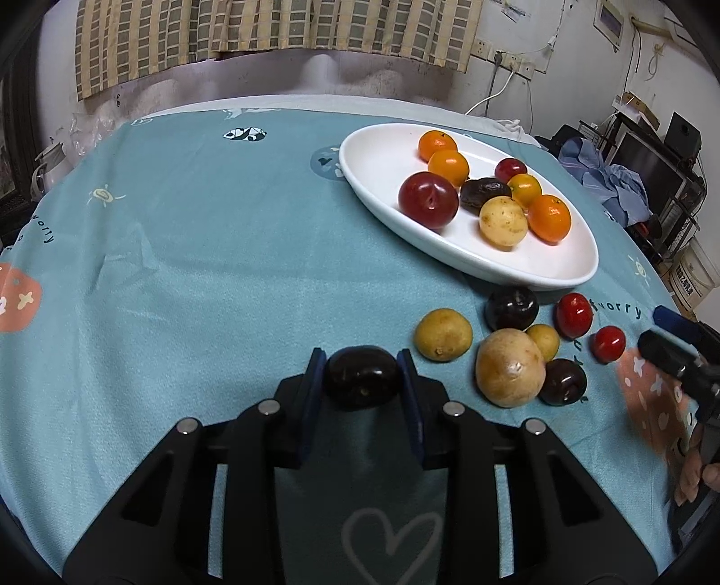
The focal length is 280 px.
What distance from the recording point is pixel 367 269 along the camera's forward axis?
16.8cm

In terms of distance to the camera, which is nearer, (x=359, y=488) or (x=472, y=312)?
(x=359, y=488)

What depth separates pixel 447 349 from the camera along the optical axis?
121 mm

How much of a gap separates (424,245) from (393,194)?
3.28 inches

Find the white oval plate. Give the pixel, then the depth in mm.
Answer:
[373,149], 251 mm

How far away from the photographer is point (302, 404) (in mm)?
80

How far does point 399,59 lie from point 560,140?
0.738 meters

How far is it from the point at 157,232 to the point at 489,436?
22.6 cm

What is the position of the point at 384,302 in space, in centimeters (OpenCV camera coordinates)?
(1.4, 0.9, 15.4)

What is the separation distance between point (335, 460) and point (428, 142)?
11.51 inches

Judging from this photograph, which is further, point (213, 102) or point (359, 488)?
point (213, 102)

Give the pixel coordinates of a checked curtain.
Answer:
[269,27]

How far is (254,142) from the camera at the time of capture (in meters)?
0.271

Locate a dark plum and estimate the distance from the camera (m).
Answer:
[362, 380], 0.101 m

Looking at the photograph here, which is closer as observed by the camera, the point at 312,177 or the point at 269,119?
the point at 312,177

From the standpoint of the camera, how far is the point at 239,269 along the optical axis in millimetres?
154

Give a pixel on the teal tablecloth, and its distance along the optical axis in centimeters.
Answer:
(202, 251), 15.9 centimeters

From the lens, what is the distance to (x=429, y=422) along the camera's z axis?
0.073 meters

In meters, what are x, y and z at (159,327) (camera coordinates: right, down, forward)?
(-0.108, 0.023, 0.120)

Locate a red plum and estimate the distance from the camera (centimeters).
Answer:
(428, 199), 16.8 centimeters

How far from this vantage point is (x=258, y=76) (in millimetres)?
713

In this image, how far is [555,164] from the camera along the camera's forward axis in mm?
359
